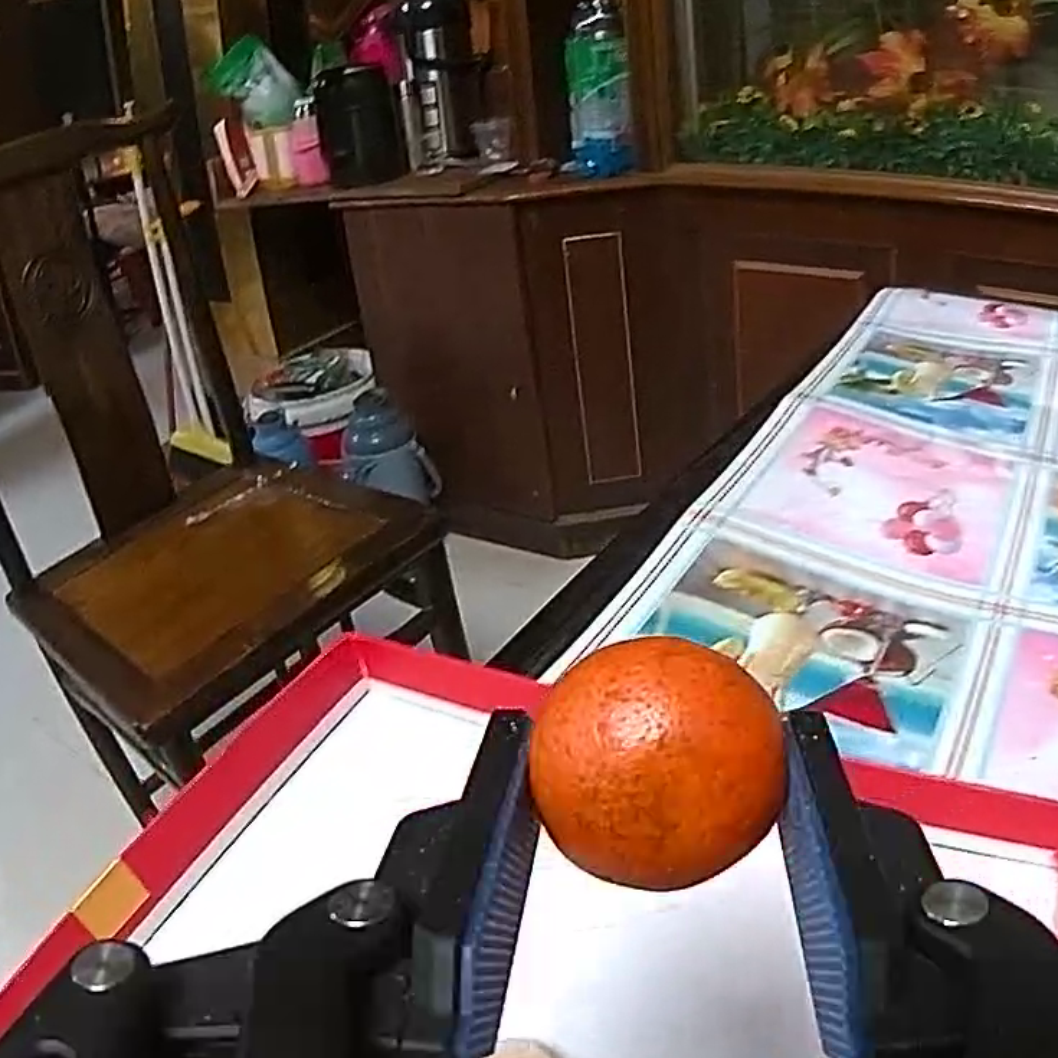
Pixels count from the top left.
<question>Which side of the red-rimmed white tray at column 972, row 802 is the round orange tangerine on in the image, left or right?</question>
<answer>left</answer>
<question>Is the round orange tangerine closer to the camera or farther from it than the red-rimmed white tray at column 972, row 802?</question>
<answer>closer</answer>
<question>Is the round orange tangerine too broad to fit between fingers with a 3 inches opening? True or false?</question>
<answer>false</answer>
